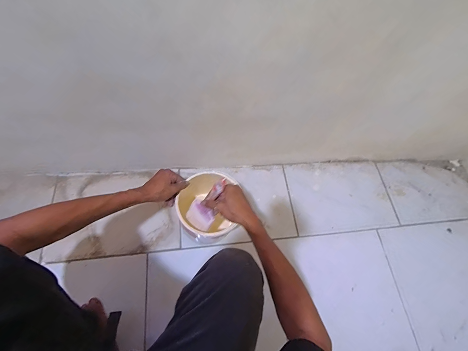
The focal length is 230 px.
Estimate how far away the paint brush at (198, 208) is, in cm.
55.4
